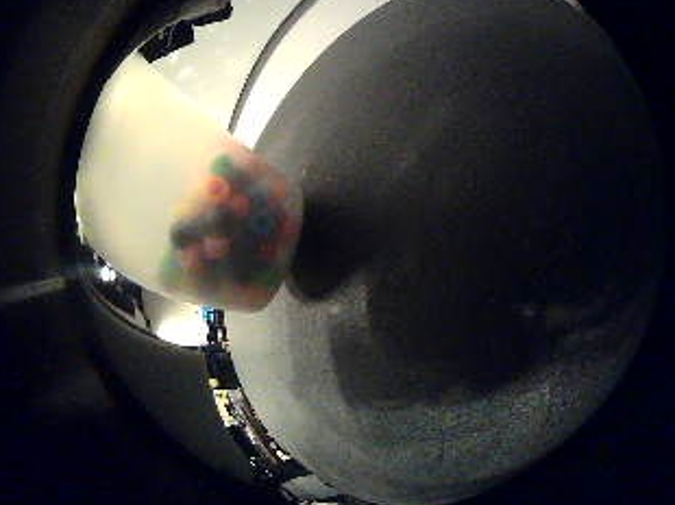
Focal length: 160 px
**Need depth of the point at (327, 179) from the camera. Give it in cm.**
roughly 7.7 centimetres

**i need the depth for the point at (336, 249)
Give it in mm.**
roughly 66 millimetres

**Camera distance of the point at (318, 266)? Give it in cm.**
roughly 7.4 centimetres

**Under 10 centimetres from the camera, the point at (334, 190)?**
yep

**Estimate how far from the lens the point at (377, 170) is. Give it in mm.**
roughly 53 millimetres

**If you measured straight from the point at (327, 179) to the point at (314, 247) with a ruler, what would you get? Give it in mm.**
roughly 34 millimetres

